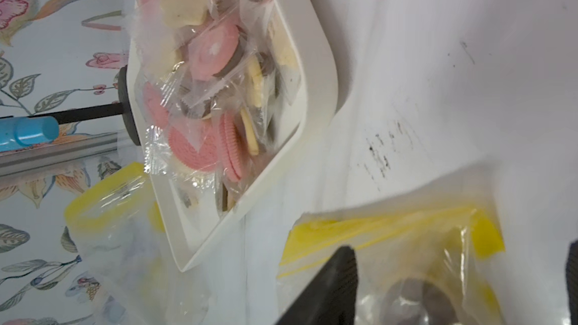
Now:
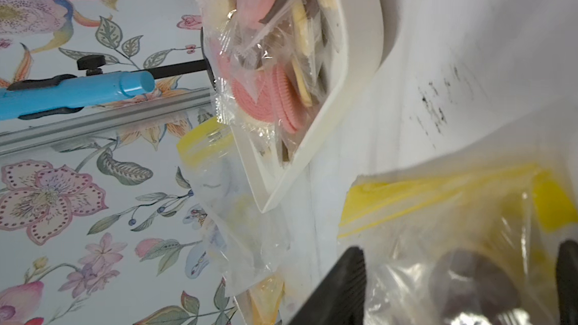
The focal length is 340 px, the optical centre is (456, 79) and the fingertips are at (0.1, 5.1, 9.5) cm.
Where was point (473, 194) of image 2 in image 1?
[422, 229]
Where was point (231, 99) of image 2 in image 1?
[164, 148]
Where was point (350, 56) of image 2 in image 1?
[309, 108]
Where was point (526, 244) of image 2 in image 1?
[464, 271]
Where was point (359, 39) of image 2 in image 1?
[316, 94]
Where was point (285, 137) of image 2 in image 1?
[228, 185]
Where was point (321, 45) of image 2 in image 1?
[273, 98]
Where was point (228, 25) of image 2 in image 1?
[173, 76]
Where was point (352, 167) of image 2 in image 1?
[295, 212]
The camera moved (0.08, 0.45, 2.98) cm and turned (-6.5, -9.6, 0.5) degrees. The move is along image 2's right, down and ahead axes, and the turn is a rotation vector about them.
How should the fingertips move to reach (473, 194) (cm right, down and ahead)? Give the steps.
Same point in image 1: (422, 229)
Lens distortion: small, but non-square pixels can throw off triangulation
Depth ≈ 11.4 cm
Right of the camera ≈ 0.6 cm
Down from the camera ≈ 3.6 cm
Offset = (right, down, depth) - fingertips = (0.6, 3.6, 11.4) - (0.1, 5.1, 9.5) = (0.5, -1.5, 1.9) cm
Is that point where the fingertips would close? no
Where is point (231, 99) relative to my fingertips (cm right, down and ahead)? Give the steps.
Same point in image 1: (164, 148)
Lens distortion: small
With the camera's turn undone = (164, 148) rotated by (6.5, 9.6, -0.5) degrees = (255, 105)
Shift in x = 255 - 231 = 24 px
Pixels from centre = 255 - 456 = -201 px
Depth = (focal length × move right - pixels from centre × move ahead) / shift = (340 × 0.08 - (-201) × 2.98) / 24 = (27.2 - (-598.98)) / 24 = 626.18 / 24 = 26.1 cm
Right of the camera = (x - centre x) × depth / focal length = (231 - 456) × 26.1 / 340 = -17.3 cm
Down from the camera = (y - centre y) × depth / focal length = (99 - 79) × 26.1 / 340 = 1.5 cm
Offset = (right, down, depth) - fingertips = (-17.3, 1.5, 26.1) - (0.1, 5.1, 9.5) = (-17.4, -3.6, 16.6) cm
Is that point where the fingertips would close? no
